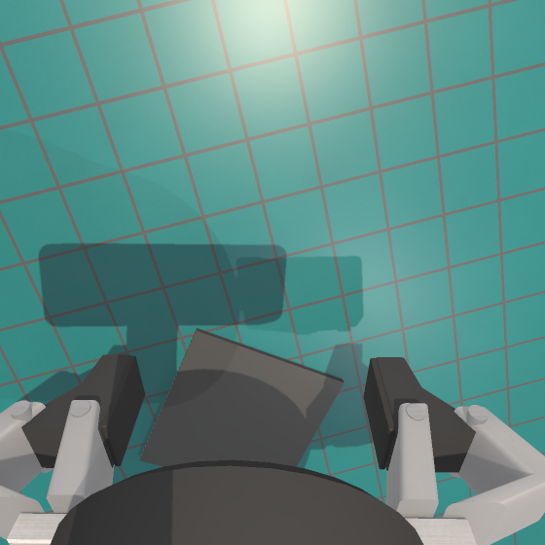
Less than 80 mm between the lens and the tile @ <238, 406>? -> Nope
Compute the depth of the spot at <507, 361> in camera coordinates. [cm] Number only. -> 16.3
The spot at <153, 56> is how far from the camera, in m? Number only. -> 0.117
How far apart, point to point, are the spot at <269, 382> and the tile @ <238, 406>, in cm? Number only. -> 1.5
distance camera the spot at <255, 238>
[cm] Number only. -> 13.7
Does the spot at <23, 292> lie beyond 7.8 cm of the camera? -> Yep
